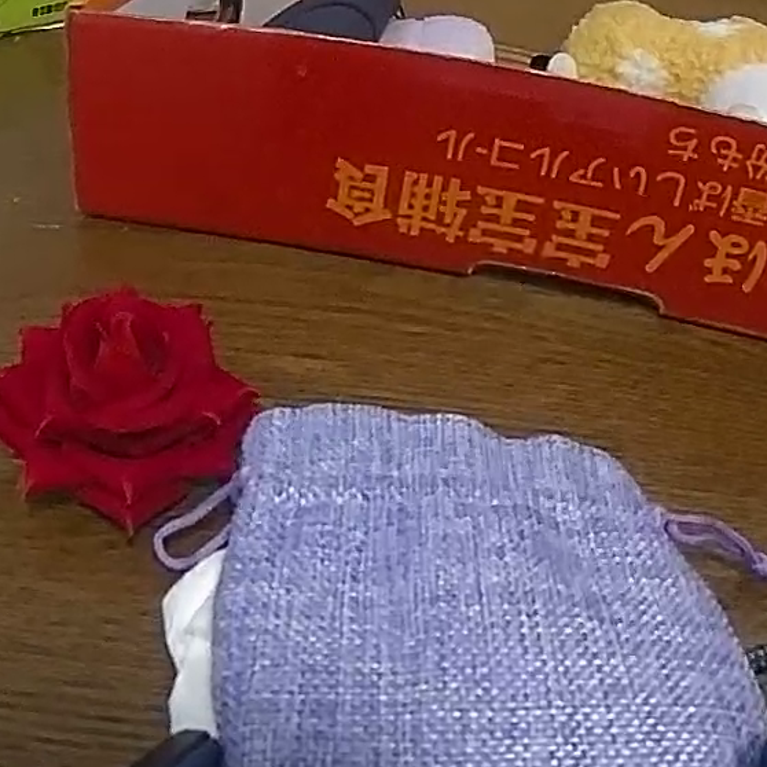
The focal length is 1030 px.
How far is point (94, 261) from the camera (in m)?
0.29
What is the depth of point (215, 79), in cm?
26.8
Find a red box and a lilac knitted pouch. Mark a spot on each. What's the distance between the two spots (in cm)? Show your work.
Red box: pixel (384, 153), depth: about 28.1 cm
Lilac knitted pouch: pixel (491, 718), depth: about 14.0 cm
Gap in the image plane: about 13.3 cm
Depth gap = 28.1 - 14.0 = 14.1 cm
Straight-line distance = sqrt(gap in the image plane^2 + depth gap^2) = sqrt(13.3^2 + 14.1^2) = 19.4 cm
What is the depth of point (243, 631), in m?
0.15
